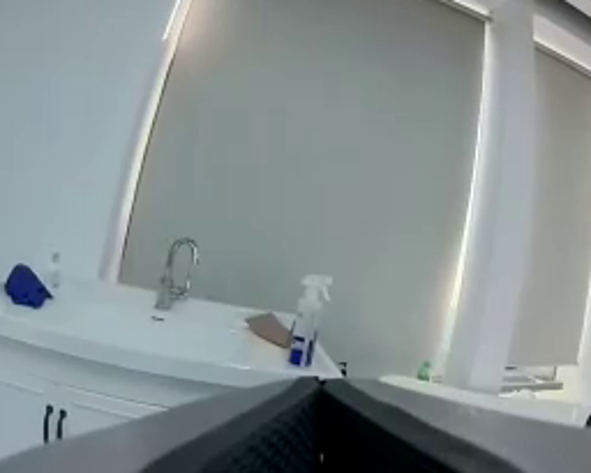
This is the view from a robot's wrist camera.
Relative to the camera, pixel (176, 58) sits at a depth of 1.4 m.
In this image, the depth of pixel (548, 342) is roughly 1.8 m.
The camera depth at pixel (437, 51) is 1.6 m.
In this image, the depth of pixel (26, 72) is roughly 1.1 m.
The z-distance from the camera to pixel (405, 374) is 1.6 m.
The camera sees pixel (405, 368) at a depth of 1.6 m.
Relative to the camera, pixel (197, 153) sits at a depth of 1.4 m.
